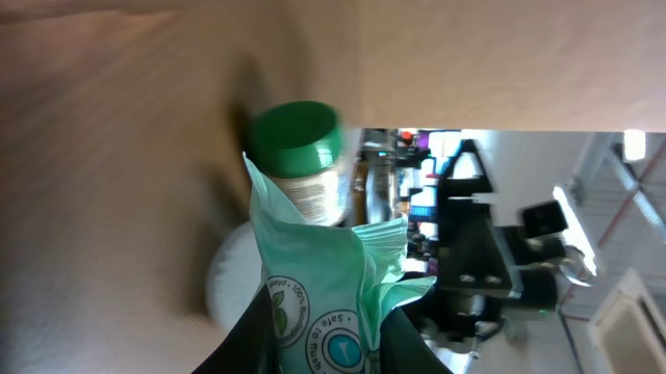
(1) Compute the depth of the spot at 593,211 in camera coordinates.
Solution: Around 4396 millimeters.
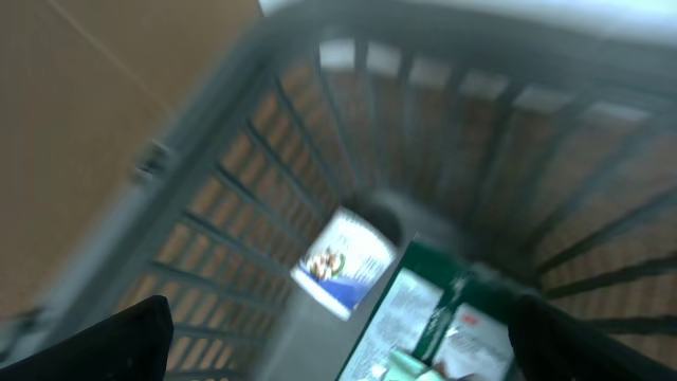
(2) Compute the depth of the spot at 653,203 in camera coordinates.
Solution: Around 202 millimeters.
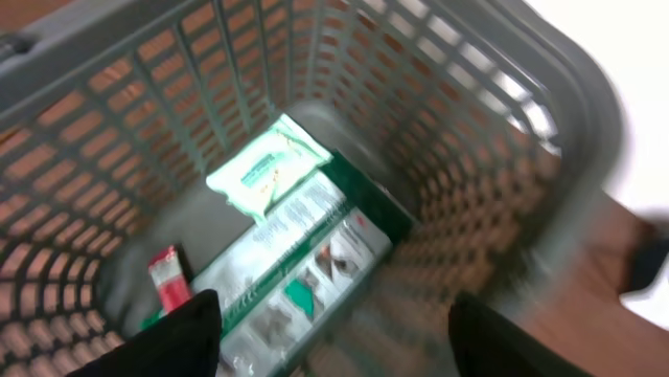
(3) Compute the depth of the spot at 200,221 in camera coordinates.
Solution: Around 397 millimeters.
